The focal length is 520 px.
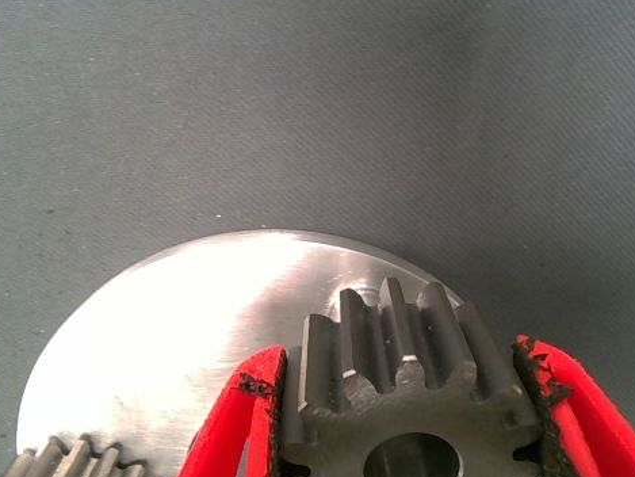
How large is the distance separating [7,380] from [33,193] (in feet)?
0.178

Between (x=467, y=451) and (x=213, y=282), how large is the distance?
73 millimetres

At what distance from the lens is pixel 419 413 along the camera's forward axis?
0.077 m

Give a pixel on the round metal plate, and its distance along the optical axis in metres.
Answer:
(173, 334), 0.134 metres

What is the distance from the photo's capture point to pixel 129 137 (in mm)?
123

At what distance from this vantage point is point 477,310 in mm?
92

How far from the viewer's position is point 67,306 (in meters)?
0.137

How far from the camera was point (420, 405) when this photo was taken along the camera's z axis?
0.076 metres

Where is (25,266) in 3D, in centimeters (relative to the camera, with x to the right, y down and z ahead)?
(-7.2, 0.7, 13.3)

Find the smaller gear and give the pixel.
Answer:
[405, 428]

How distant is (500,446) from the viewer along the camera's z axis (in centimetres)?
7.9

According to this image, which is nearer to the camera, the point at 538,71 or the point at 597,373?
the point at 538,71

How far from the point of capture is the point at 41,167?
12.5cm

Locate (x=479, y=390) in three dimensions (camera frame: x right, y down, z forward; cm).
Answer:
(2.5, 2.3, 7.8)

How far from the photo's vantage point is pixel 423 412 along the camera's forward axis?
0.077 metres

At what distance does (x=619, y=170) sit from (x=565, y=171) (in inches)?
0.55

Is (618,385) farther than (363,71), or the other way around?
(618,385)

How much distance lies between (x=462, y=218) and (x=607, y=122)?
0.138 feet
